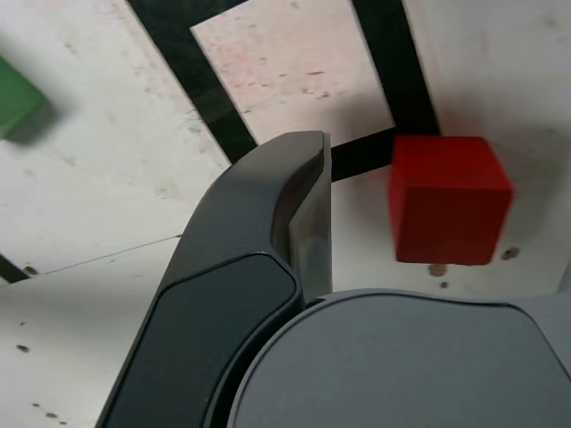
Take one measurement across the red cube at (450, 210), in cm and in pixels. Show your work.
Actual span ≈ 5.3 cm
Endpoints: (449, 262), (452, 136)
Span in pixels = √((452 − 449)² + (262 − 136)²) = 126 px
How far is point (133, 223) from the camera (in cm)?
22.0
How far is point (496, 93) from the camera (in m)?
0.162
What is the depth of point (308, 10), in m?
0.149
